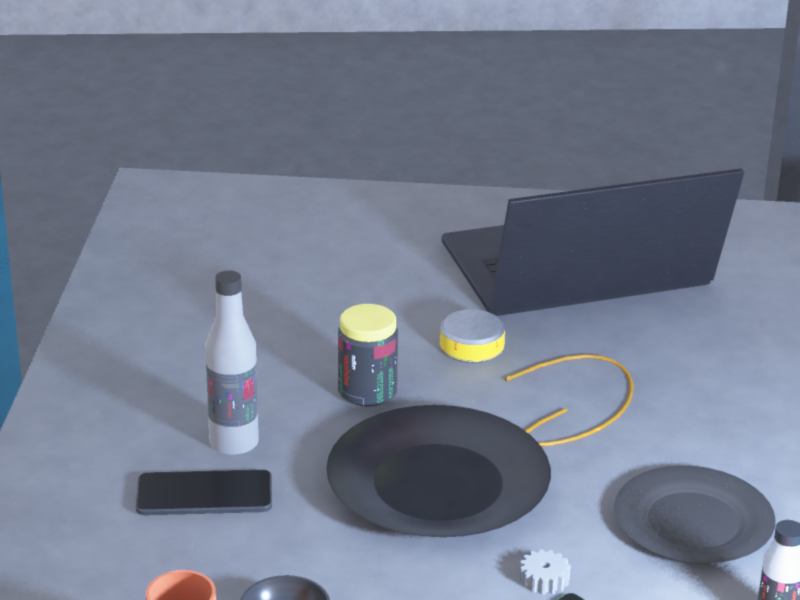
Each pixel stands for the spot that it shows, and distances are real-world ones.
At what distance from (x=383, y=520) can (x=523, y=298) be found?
0.52 m

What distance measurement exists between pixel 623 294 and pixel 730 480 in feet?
1.46

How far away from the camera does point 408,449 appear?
234.4 centimetres

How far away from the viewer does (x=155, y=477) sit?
7.481ft

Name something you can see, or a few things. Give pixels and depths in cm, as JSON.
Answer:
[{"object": "phone", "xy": [204, 492], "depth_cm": 225.6}, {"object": "bottle", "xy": [231, 372], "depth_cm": 227.6}]

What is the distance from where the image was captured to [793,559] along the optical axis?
6.591ft

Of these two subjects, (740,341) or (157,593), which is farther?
(740,341)

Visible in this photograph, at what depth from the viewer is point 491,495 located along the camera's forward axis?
89.25 inches

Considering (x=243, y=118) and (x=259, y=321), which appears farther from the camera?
(x=243, y=118)

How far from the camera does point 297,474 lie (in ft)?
7.56

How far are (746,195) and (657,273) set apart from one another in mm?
2273

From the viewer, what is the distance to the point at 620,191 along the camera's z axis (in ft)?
8.24

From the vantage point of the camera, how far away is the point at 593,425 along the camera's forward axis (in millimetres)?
2401

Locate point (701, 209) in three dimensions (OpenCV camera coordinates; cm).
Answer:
(40.3, -12.1, 258.3)

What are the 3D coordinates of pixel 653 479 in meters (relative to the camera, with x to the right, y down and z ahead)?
(0.300, 0.212, 2.286)

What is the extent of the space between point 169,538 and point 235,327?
257mm

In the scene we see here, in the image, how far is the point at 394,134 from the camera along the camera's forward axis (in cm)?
512.0

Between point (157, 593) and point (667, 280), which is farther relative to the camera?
point (667, 280)
